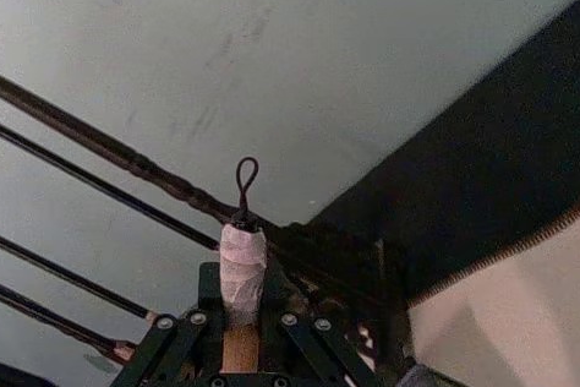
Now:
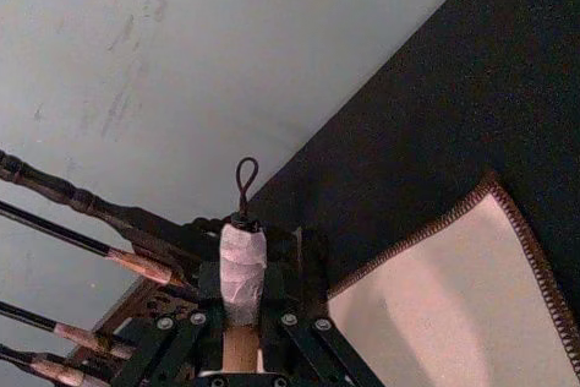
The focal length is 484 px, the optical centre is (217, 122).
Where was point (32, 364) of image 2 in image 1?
[116, 349]
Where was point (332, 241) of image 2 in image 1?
[412, 254]
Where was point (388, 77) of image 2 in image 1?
[470, 104]
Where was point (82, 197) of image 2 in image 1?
[200, 196]
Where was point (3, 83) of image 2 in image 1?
[103, 90]
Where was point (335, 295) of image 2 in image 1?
[417, 304]
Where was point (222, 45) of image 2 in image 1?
[311, 66]
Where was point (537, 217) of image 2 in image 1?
out of view
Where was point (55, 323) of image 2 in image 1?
[147, 311]
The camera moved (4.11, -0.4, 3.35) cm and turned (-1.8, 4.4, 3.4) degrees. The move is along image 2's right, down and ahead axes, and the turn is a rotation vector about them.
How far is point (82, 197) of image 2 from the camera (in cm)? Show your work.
Match in image 1: (200, 196)
Lens distortion: small
With the camera's turn undone = (200, 196) rotated by (1.8, -4.4, -3.4) degrees = (167, 183)
Disparity in x = 167 - 82 = 85 px
Pixels from centre = 167 - 217 = -50 px
Depth = (focal length * move right - pixels from centre * move ahead) / disparity = (484 * 4.11 - (-50) * 3.35) / 85 = (1989.24 - (-167.5)) / 85 = 2156.74 / 85 = 25.4 cm
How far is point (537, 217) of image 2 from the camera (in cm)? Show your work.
Match in image 1: out of view, so can't triangulate
Depth: about 19.7 cm
